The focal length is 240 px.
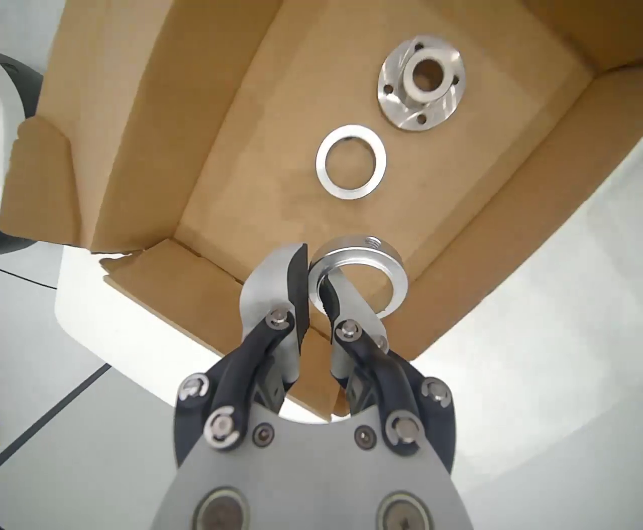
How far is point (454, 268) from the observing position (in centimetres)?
17.1

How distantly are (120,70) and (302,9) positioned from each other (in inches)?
4.97

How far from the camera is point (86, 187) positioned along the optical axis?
175 mm

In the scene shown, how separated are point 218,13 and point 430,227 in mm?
197

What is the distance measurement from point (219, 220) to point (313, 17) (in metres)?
0.162

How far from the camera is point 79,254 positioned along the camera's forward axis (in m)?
0.247

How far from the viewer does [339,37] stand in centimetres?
15.3

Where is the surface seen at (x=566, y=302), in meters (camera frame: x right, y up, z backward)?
(0.217, -0.030, -0.192)

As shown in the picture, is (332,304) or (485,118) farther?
(485,118)

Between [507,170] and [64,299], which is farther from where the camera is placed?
[64,299]

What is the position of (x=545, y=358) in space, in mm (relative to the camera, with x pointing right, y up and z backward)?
(220, -86, -213)

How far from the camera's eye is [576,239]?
0.174 m

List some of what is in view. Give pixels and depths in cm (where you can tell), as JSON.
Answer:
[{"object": "flat metal ring", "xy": [350, 160]}, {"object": "thick metal collar ring", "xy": [371, 260]}, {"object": "round flange", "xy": [422, 85], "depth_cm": 15.3}]

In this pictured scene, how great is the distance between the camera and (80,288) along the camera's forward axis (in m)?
0.264

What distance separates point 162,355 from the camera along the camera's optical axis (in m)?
0.285

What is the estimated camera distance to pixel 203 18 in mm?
125

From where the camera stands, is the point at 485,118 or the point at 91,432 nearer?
the point at 485,118

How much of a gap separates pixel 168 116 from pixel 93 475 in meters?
0.562
